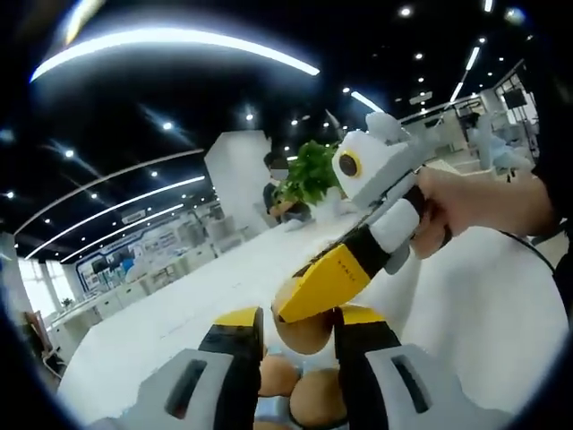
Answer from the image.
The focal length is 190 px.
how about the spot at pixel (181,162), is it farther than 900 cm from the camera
No.

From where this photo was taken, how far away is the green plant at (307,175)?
71.9 cm.

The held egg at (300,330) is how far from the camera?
9.6 cm.

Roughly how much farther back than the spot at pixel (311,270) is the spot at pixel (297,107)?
353.2 cm.

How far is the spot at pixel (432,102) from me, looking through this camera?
393.4 cm.

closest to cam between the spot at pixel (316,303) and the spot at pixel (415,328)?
The spot at pixel (316,303).

